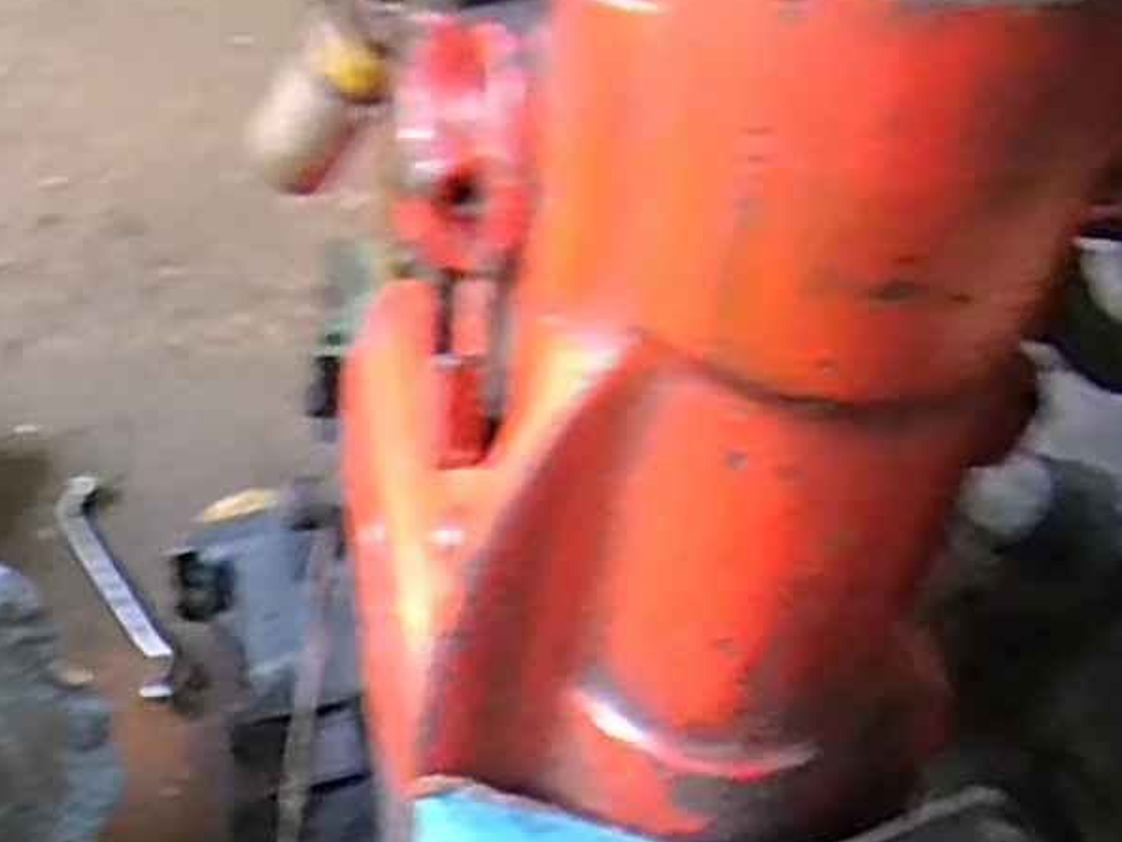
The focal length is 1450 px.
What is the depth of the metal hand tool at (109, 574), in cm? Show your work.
Opposite edges: (67, 480), (167, 699)
Actual size across the view ≈ 17.0 cm
Apparent size = √((167 − 67)² + (699 − 480)²) = 241 px
Depth = focal length × actual size ÷ apparent size = 1450 × 17.0 ÷ 241 = 102.3 cm
